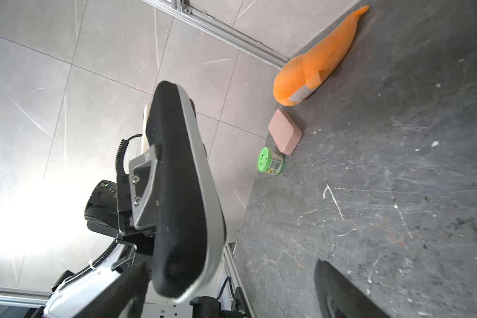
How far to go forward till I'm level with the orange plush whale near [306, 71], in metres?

About 0.379 metres.

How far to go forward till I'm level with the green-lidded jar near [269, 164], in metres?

About 0.380 metres.

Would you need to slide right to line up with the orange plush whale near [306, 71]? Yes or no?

yes

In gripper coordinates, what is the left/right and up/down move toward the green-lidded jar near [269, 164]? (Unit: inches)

The in-plane displacement from the gripper axis to the green-lidded jar near [269, 164] amounts to 3.7 inches to the right and 5.2 inches down.

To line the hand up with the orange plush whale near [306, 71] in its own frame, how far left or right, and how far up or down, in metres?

It's 0.154 metres to the right and 0.079 metres up.

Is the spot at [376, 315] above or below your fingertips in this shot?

The spot at [376, 315] appears below the fingertips in the shot.

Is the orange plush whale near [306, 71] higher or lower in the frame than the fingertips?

In the frame, the orange plush whale near [306, 71] appears higher than the fingertips.

